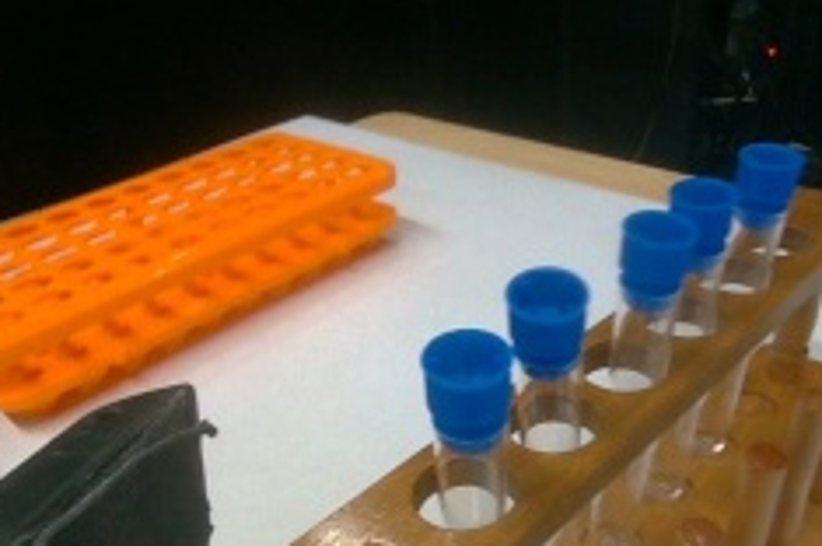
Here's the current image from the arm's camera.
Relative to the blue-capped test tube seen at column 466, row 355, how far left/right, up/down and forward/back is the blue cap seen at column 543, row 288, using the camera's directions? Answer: 1.5cm right, then 1.4cm up, then 1.4cm forward.
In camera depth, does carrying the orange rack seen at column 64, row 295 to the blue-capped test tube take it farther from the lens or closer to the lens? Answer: Closer.
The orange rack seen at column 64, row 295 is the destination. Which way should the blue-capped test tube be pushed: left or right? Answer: Left.
